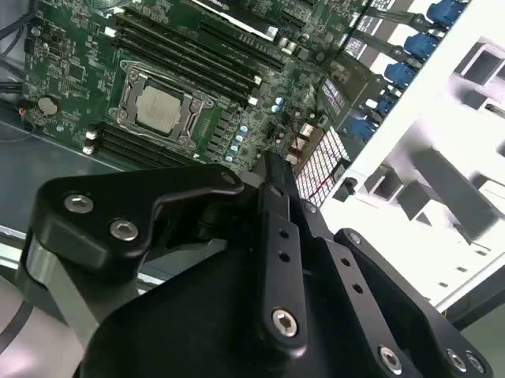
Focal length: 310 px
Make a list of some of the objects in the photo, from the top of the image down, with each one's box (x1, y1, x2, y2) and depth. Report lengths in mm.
- green motherboard: [24, 0, 362, 172]; 323 mm
- black memory slot: [280, 11, 306, 29]; 290 mm
- black memory slot: [117, 13, 257, 88]; 314 mm
- black memory slot: [200, 21, 284, 71]; 310 mm
- black memory slot: [120, 28, 252, 93]; 313 mm
- blue plastic connector: [404, 33, 438, 60]; 182 mm
- blue plastic connector: [385, 63, 417, 89]; 189 mm
- blue plastic connector: [376, 92, 398, 117]; 201 mm
- blue plastic connector: [347, 117, 377, 141]; 211 mm
- black memory slot: [99, 126, 196, 168]; 367 mm

